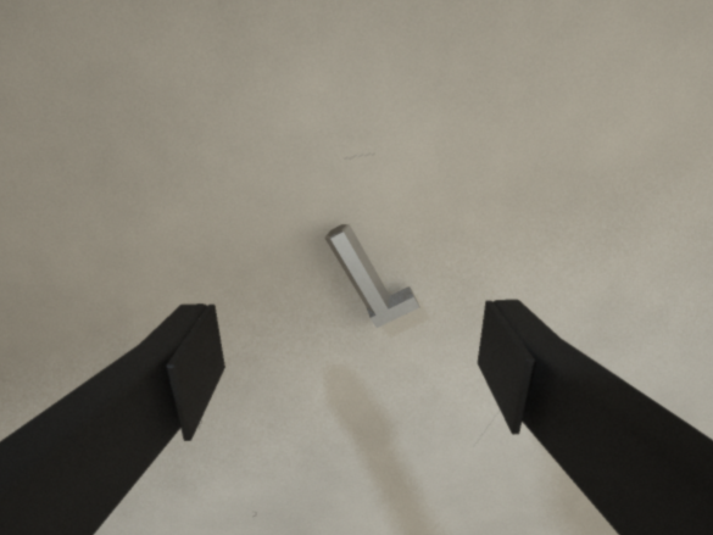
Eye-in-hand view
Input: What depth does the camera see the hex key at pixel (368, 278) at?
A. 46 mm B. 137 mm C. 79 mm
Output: B. 137 mm
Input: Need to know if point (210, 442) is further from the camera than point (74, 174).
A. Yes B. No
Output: A. Yes
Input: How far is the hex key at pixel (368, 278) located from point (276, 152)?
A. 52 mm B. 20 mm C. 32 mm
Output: A. 52 mm
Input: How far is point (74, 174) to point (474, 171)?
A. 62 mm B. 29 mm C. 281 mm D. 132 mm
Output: D. 132 mm
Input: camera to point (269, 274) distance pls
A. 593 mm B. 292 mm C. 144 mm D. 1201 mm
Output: C. 144 mm
